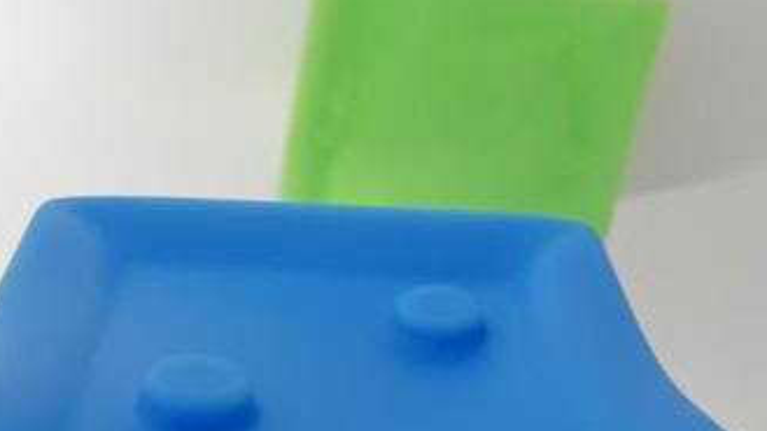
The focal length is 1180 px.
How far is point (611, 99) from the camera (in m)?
0.183
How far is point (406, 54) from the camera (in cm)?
18.2
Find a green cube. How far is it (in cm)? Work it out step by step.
Pixel: (476, 68)
Endpoints: (306, 52), (636, 113)
Apparent span = √((636 - 306)² + (113 - 52)²) = 336 px
True span ≈ 5.2 cm
Distance = focal length × true span / apparent span = 1180 × 5.2 / 336 = 18.3 cm
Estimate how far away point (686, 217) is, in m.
0.244
